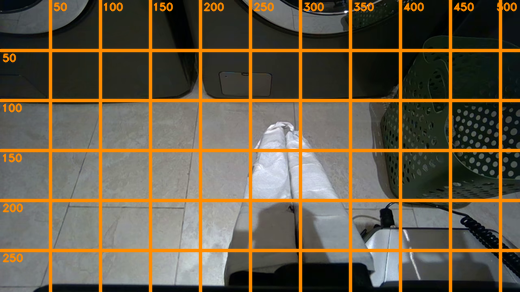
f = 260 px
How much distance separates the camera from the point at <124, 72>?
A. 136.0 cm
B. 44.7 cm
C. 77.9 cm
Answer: C. 77.9 cm
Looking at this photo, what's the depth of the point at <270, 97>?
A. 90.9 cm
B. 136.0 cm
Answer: A. 90.9 cm
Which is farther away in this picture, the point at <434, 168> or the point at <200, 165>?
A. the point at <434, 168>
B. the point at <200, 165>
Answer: B. the point at <200, 165>
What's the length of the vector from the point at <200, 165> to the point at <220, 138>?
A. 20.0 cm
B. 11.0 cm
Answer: B. 11.0 cm
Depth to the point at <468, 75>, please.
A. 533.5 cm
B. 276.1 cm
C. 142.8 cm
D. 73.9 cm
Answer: D. 73.9 cm
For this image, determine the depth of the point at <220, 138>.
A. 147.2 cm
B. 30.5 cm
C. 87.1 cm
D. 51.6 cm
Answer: C. 87.1 cm
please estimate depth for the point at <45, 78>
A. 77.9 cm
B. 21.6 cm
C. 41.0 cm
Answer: A. 77.9 cm
